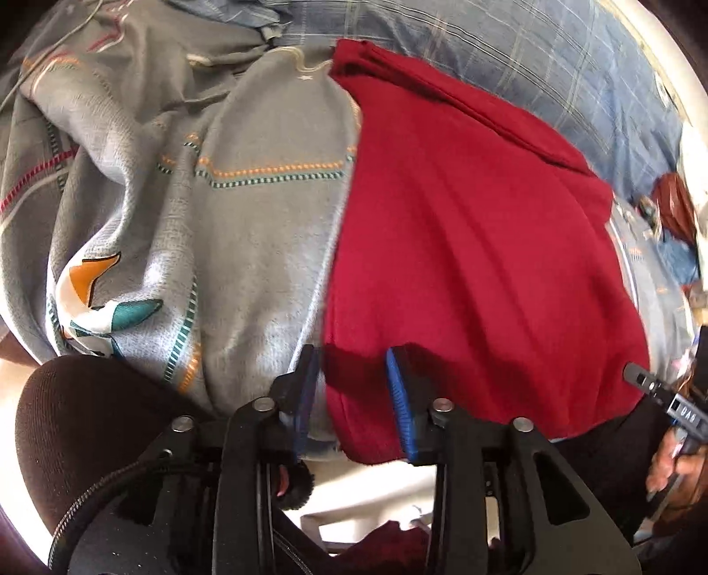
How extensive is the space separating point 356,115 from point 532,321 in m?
0.187

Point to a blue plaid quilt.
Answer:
[553,67]

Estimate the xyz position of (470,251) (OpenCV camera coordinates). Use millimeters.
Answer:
(67, -21, 141)

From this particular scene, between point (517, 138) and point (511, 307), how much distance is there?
0.753ft

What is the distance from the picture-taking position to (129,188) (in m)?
0.081

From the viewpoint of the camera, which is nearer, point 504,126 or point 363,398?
point 363,398

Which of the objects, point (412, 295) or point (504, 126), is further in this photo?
point (504, 126)

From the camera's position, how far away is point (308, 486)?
314mm

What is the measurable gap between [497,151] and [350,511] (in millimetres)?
637

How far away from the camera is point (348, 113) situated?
0.178 m

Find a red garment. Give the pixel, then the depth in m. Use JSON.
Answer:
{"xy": [465, 248], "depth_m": 0.141}

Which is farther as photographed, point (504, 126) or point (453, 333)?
point (504, 126)

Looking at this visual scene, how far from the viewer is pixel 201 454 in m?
0.062

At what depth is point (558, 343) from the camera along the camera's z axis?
0.131m

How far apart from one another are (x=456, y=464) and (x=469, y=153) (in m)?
0.210

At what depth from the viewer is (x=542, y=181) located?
0.186 meters

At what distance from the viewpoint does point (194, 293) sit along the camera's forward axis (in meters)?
0.109

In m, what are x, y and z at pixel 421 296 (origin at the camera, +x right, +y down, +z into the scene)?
(0.034, 0.003, 0.130)

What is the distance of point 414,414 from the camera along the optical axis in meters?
0.075

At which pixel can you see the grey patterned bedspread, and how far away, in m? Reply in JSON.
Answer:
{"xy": [248, 230], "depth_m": 0.137}
